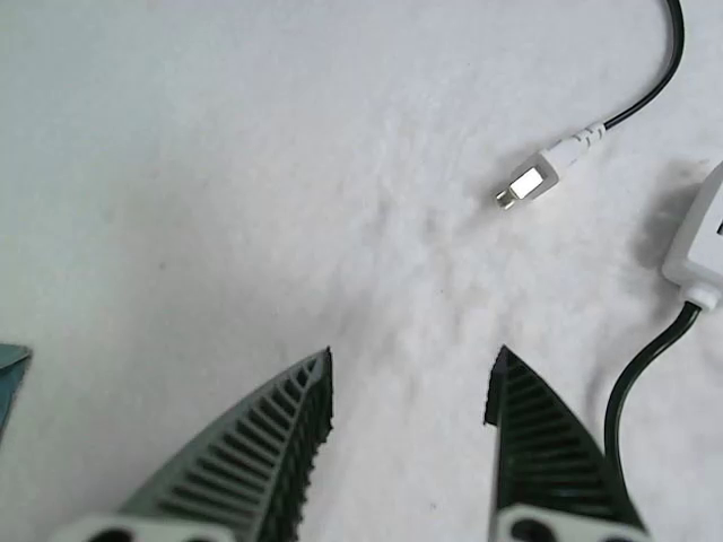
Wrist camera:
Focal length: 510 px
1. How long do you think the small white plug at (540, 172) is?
1.8 inches.
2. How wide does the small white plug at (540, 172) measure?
0.4 inches.
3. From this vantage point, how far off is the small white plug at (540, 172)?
6.7 inches.
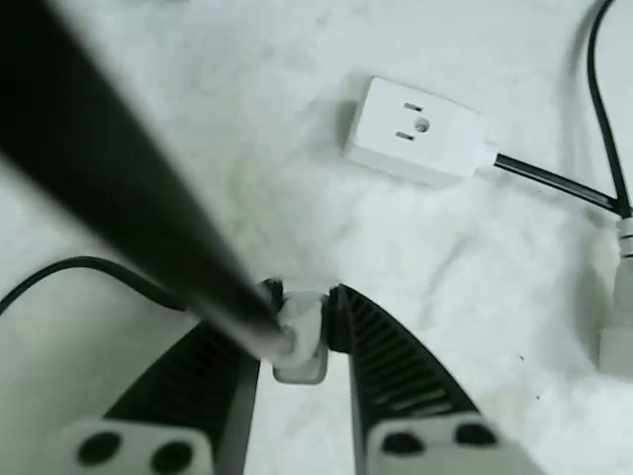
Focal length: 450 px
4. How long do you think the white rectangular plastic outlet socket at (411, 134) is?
2.4 inches.
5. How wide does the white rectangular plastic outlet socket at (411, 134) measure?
1.3 inches.
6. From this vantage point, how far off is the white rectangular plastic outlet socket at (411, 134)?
6.9 inches.
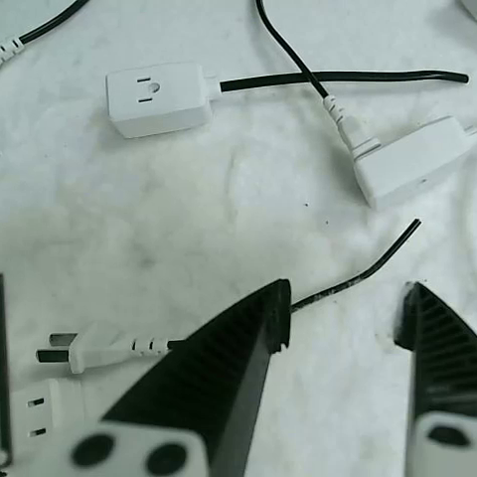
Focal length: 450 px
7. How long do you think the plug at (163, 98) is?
2.3 inches.
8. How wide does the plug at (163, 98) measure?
1.3 inches.
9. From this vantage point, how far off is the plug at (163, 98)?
9.1 inches.
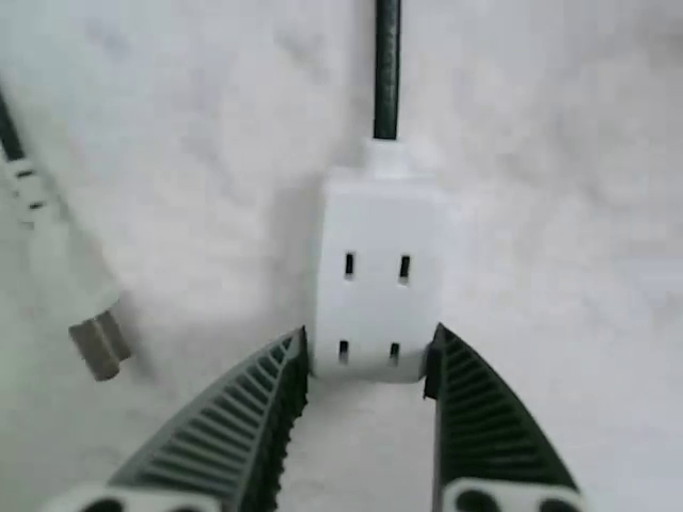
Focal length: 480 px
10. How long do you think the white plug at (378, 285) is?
2.2 inches.
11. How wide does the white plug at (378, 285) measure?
1.1 inches.
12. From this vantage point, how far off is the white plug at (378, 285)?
4.4 inches.
